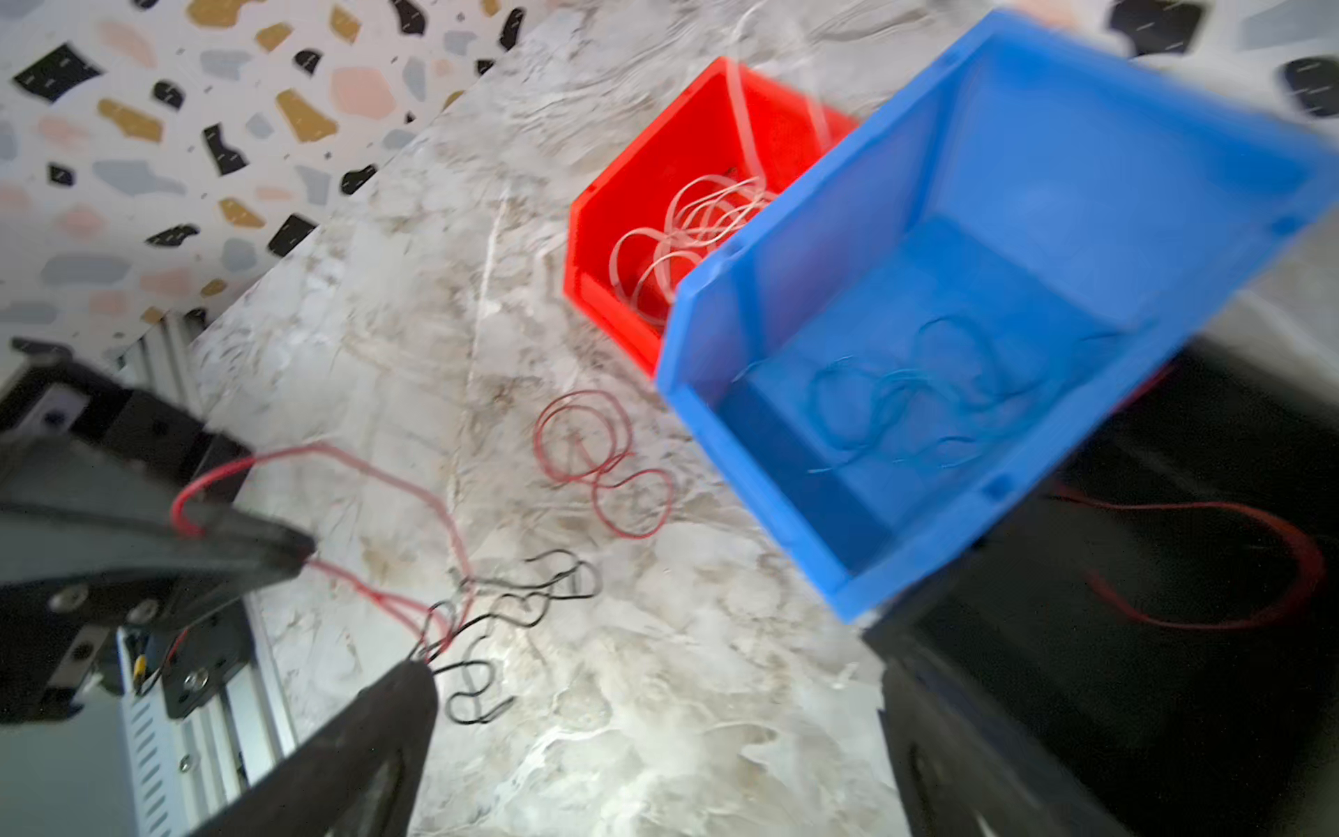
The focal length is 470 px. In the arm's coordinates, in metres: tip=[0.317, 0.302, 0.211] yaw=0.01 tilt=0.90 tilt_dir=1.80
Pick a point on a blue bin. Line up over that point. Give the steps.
Blue bin: at (918, 329)
Where the gripper would land: (752, 652)
Gap right in the picture ≈ 0.118 m
Gap up in the picture ≈ 0.177 m
Picture right, in the arm's axes = (cos(yaw), sin(yaw)) = (cos(0.01), sin(0.01)) = (1.000, 0.010)
Picture up, in the arm's axes = (-sin(yaw), cos(yaw)) = (-0.010, 1.000)
Move = gap right × picture right + gap up × picture up = 0.118 × (1.000, 0.010) + 0.177 × (-0.010, 1.000) = (0.116, 0.178) m
Target = tip + move = (0.317, 0.302) + (0.116, 0.178) = (0.433, 0.480) m
Distance to move = √(0.116² + 0.178²) = 0.212 m
Lined up before the move (within 0.02 m)? 0.212 ≥ 0.02, so no
